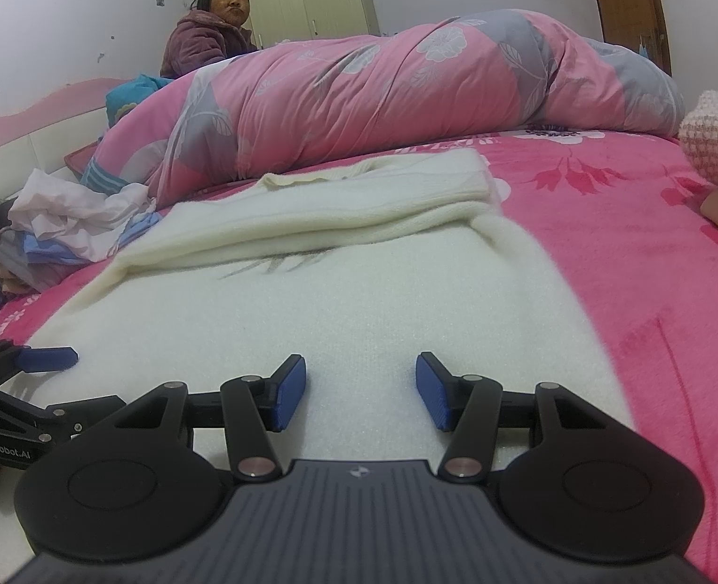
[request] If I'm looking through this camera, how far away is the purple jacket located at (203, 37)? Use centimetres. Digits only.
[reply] 73.8
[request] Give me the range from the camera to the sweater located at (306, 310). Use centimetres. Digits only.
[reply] 20.7
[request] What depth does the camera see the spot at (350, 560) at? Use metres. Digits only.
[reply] 0.038
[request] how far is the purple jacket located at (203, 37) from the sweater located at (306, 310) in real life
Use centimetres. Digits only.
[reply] 99.7
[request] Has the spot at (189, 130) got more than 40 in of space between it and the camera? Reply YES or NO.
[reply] NO
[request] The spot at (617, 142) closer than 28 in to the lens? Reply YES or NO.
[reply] YES
